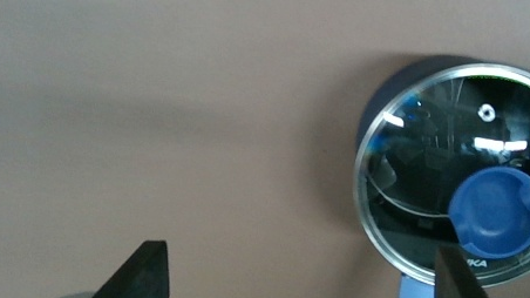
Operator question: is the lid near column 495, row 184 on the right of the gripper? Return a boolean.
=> true
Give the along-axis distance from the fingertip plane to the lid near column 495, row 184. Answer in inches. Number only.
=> 4.6
